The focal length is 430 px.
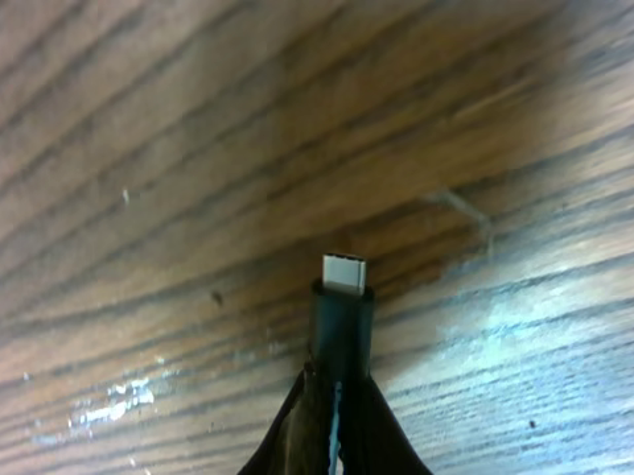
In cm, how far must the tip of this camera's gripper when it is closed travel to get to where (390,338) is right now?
1.7

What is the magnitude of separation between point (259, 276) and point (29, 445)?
0.092 m

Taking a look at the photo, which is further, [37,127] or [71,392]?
[71,392]

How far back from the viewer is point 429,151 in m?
0.072

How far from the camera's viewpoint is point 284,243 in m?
0.085

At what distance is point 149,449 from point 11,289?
5.4 centimetres

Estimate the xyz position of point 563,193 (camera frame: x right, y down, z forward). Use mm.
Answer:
(43, -8, 71)

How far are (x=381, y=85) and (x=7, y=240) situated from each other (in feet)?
0.279

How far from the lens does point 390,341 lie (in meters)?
0.090

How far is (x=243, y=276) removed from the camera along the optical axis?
0.294ft

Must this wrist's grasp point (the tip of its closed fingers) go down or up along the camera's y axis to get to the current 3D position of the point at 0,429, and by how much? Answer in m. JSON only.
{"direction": "down", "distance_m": 0.018}

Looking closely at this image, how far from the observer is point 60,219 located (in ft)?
0.299

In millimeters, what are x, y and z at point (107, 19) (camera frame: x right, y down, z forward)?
(-34, -36, 73)

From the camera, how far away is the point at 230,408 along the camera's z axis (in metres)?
0.106

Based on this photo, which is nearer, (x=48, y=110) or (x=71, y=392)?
(x=48, y=110)

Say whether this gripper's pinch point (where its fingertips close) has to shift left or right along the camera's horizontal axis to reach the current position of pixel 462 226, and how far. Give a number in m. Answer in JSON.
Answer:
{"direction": "right", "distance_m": 0.020}

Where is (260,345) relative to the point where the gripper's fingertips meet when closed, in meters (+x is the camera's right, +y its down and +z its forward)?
(-0.019, -0.011, 0.002)

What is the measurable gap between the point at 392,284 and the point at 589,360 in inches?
1.74

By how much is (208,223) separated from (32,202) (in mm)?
37

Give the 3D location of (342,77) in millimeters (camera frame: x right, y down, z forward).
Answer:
(4, -26, 70)

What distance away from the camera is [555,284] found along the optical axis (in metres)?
0.079

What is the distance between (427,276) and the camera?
0.271 ft

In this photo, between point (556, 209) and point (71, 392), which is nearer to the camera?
point (556, 209)

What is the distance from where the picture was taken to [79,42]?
0.247ft

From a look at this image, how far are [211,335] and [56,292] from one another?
0.119ft
